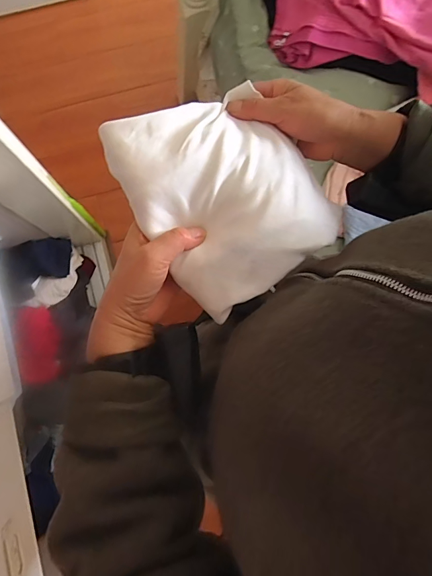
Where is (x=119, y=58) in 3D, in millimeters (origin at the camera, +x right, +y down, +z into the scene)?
(-324, -775, 1160)

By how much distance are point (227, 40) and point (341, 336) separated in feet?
2.810

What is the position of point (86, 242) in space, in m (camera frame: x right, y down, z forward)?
(-0.392, -0.141, 1.090)

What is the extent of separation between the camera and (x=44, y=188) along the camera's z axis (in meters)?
0.651

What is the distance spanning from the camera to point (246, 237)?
1.029 ft

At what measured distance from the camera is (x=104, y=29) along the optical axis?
4.245 feet

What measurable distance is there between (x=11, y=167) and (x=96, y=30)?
110.5 cm

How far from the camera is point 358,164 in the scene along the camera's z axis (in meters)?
0.381

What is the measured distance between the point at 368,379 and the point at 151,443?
15.6 centimetres

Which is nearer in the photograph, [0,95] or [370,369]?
[370,369]

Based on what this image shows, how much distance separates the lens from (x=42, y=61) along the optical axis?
1.351m

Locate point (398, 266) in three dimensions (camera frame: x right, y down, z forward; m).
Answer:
(0.111, -0.016, 0.249)

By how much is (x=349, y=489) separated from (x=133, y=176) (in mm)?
246

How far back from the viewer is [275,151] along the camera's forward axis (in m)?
0.338

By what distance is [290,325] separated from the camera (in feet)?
0.882

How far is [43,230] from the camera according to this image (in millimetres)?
877

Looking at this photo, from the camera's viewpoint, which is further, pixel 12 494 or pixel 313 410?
pixel 12 494

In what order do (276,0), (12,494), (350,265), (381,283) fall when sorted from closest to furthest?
(381,283), (350,265), (12,494), (276,0)

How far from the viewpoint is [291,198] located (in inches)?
12.90

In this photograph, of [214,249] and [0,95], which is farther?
[0,95]

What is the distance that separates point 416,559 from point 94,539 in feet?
0.605

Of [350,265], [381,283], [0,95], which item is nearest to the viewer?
[381,283]

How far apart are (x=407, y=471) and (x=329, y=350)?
0.071 meters
